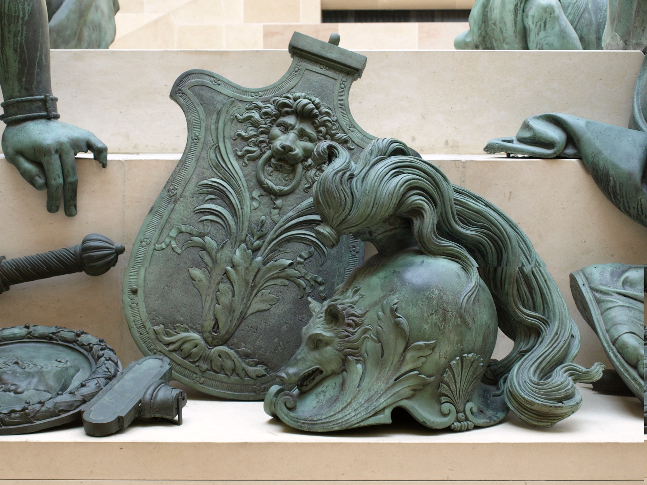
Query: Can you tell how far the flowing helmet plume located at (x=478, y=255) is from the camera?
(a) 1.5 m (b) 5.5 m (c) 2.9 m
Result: c
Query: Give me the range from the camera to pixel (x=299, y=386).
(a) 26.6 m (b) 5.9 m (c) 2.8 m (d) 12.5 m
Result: c
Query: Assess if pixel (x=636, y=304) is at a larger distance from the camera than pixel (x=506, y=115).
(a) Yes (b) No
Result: b
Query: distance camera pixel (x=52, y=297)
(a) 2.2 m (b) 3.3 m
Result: b
